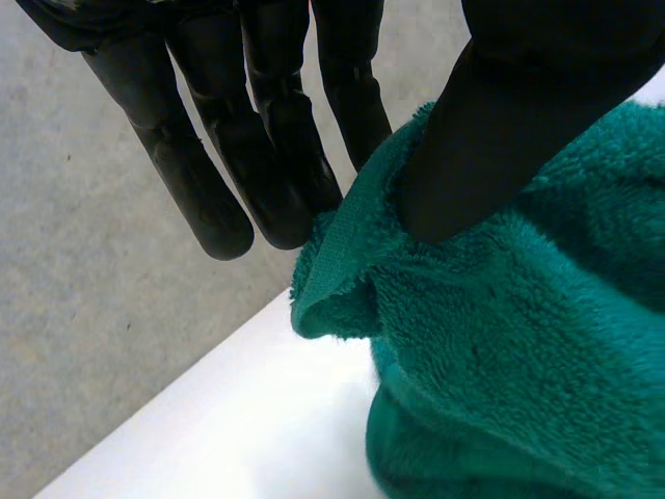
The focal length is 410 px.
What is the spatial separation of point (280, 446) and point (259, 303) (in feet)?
1.02

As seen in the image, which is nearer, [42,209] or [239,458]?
[239,458]

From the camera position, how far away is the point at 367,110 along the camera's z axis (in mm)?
150

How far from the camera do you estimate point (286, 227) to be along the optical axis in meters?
0.13

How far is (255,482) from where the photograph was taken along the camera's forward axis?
1.035 feet

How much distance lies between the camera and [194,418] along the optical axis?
457 mm

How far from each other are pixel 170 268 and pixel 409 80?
54.3 centimetres

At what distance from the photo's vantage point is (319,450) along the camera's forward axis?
309 mm

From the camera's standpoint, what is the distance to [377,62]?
2.396ft

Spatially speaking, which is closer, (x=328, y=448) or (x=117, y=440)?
(x=328, y=448)

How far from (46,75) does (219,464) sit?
19.73 inches

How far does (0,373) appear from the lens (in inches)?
18.95

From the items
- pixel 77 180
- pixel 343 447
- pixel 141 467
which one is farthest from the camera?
pixel 77 180

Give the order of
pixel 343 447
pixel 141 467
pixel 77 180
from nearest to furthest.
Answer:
pixel 343 447 < pixel 141 467 < pixel 77 180

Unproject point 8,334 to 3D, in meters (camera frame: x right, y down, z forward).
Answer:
(-0.389, 0.097, 0.484)

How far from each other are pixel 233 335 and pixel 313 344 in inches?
7.54

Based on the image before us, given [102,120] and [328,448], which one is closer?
[328,448]

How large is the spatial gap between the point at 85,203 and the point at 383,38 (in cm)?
56.4

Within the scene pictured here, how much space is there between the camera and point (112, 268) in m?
0.54

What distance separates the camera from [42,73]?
19.62 inches

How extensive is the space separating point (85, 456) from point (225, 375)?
0.685 ft

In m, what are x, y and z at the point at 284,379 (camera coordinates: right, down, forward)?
(-0.051, 0.133, 0.425)

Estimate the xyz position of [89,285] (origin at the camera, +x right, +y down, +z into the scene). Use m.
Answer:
(-0.315, 0.042, 0.524)
